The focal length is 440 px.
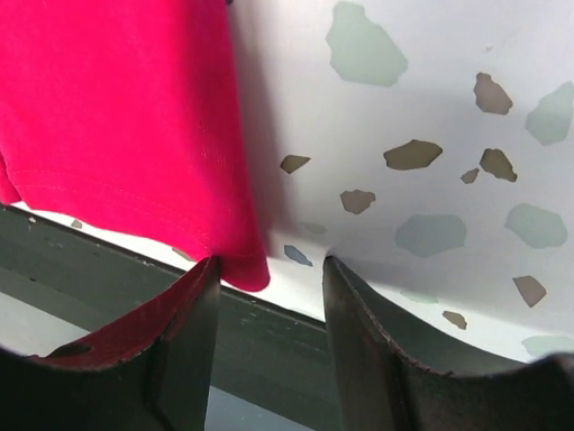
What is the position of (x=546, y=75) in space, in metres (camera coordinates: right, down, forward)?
(0.048, -0.026, 0.083)

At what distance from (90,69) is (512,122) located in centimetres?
10.5

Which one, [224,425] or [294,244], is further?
[224,425]

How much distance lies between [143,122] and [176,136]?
0.014 metres

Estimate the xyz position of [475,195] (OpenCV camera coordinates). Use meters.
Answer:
(0.046, -0.005, 0.108)

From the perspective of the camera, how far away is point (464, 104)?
9.3 centimetres

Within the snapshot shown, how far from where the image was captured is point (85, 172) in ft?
0.495

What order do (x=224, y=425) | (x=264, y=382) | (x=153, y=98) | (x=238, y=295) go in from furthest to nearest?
1. (x=224, y=425)
2. (x=264, y=382)
3. (x=238, y=295)
4. (x=153, y=98)

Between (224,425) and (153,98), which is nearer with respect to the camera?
(153,98)

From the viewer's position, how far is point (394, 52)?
0.294 feet

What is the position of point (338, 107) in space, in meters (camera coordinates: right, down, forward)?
(0.012, -0.026, 0.104)

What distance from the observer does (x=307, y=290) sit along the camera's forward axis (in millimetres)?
167

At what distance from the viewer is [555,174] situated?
96 millimetres

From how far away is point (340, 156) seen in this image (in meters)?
0.115

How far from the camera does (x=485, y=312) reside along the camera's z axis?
13.9cm

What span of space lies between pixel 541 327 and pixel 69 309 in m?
0.260

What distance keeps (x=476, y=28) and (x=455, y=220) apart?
5.1 cm

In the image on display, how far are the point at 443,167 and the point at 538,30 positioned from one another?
3.6 cm

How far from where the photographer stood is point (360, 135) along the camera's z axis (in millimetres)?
108

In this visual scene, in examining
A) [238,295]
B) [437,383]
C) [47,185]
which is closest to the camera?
[437,383]

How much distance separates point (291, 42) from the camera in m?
0.096

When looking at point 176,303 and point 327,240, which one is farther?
point 327,240

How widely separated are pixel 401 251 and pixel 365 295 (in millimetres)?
35
